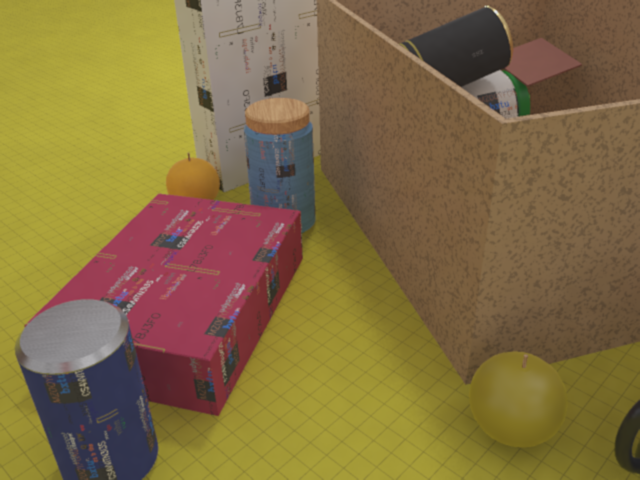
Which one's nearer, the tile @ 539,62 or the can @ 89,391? The can is in front.
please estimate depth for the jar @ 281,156 63.2 cm or so.
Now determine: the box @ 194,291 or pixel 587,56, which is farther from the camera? My answer is pixel 587,56.
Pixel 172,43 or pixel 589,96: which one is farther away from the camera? Pixel 172,43, by depth.
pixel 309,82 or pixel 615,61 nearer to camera Pixel 615,61 sits closer.
